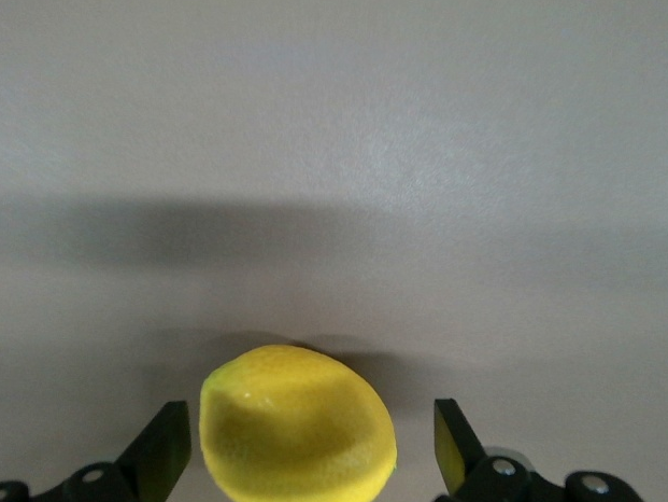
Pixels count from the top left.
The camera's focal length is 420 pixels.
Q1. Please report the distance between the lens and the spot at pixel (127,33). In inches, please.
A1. 7.1 inches

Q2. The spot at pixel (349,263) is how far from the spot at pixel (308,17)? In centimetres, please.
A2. 11.1 centimetres

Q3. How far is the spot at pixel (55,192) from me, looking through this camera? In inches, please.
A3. 7.5 inches

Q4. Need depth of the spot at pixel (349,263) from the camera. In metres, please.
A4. 0.200 metres

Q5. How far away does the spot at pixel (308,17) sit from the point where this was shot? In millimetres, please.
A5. 183 millimetres

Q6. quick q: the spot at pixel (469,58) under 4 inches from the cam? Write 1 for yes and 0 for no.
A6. 0

